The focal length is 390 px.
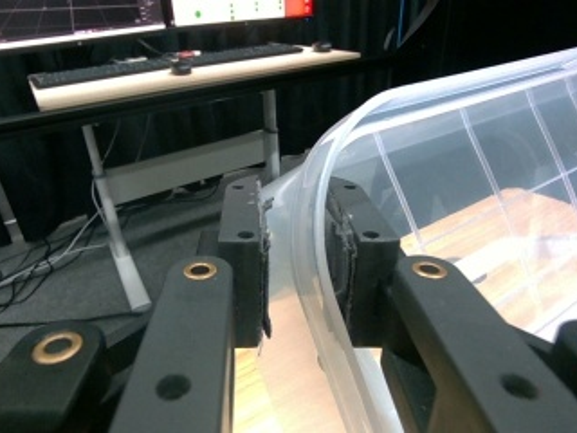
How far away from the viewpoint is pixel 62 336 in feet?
0.202

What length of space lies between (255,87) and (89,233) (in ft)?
3.818

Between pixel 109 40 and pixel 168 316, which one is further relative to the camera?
pixel 109 40

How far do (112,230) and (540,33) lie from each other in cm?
155.0

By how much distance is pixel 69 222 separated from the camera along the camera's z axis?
1832mm

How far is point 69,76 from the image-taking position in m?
1.156

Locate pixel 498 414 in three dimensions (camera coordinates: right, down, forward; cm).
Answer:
(2.5, 2.4, 4.9)

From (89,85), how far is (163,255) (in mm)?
775

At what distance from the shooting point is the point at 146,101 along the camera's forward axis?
36.45 inches

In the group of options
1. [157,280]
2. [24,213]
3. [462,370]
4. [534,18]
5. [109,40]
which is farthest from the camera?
[24,213]

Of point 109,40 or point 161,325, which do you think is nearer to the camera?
point 161,325

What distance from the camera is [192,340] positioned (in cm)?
5.9

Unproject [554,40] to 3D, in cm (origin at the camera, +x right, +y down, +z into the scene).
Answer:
(72.7, -48.3, 111.8)

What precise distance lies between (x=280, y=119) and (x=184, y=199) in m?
0.719

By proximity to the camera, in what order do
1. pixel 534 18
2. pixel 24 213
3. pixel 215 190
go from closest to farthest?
pixel 534 18
pixel 24 213
pixel 215 190

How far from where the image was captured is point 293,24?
1.880m

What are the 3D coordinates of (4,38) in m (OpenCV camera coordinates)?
(-0.856, -0.536, 1.113)

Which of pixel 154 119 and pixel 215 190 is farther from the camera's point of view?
pixel 215 190

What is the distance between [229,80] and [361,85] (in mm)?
1640

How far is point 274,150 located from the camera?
5.970ft

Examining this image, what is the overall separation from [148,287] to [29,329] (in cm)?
41.3

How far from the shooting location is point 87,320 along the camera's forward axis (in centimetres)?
130.5

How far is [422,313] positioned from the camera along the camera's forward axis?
2.71 inches
